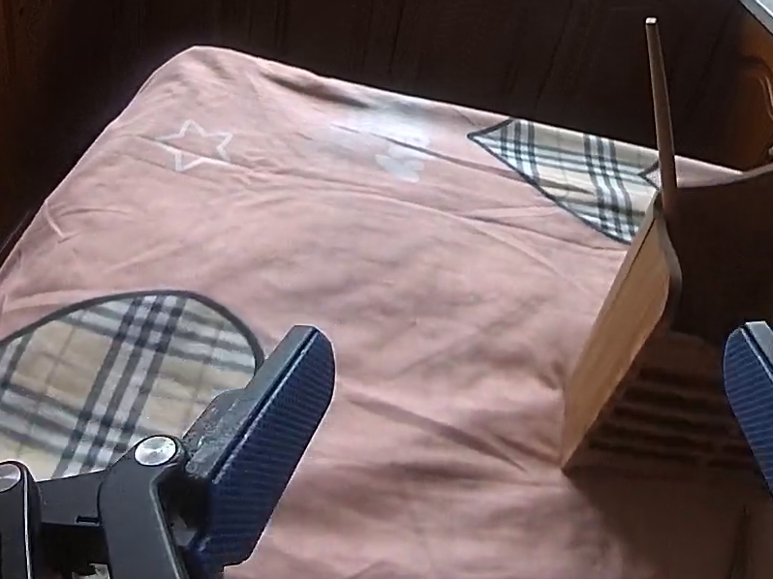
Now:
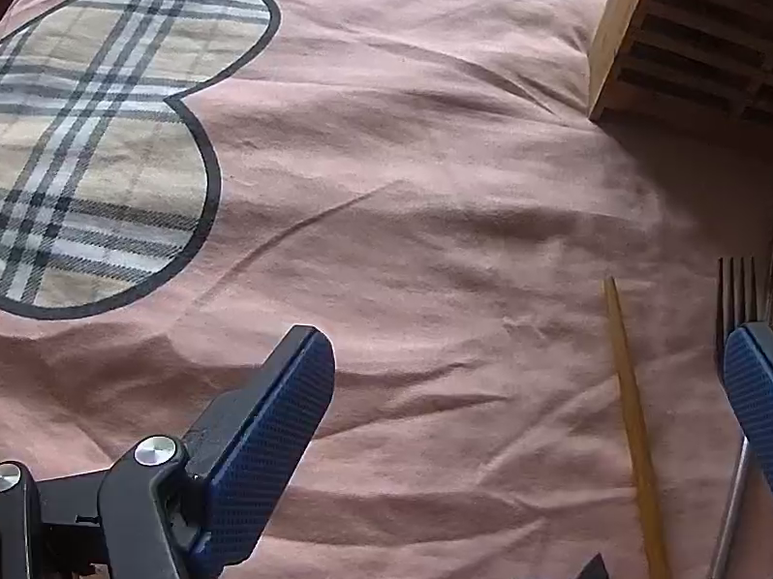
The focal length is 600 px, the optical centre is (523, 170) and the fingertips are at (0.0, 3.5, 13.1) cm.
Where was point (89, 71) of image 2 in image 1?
[86, 408]
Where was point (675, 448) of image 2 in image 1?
out of view
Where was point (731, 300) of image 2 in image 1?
out of view
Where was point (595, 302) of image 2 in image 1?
out of view
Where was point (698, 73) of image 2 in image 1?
[666, 442]
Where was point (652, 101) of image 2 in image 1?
[620, 459]
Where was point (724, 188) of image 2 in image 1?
[684, 525]
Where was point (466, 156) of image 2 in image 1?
[443, 529]
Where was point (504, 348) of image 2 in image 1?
out of view
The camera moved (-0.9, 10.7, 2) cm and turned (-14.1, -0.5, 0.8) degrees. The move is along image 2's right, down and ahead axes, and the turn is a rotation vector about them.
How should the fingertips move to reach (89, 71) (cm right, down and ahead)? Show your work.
Match in image 1: (86, 408)
Lens distortion: too large to triangulate
Estimated depth ~ 21.8 cm
Right of the camera ~ -19.8 cm
Down from the camera ~ -4.5 cm
Offset = (right, down, depth) - fingertips = (-19.8, -4.5, 21.8) - (0.0, 3.5, 13.1) = (-19.8, -8.0, 8.7) cm
Between the fingers? no
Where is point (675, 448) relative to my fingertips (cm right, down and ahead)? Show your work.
Match in image 1: out of view, so can't triangulate
Estimated depth ~ 18.7 cm
Right of the camera ~ 5.3 cm
Down from the camera ~ 9.6 cm
Offset = (right, down, depth) - fingertips = (5.3, 9.6, 18.7) - (0.0, 3.5, 13.1) = (5.3, 6.1, 5.6) cm
Between the fingers? no
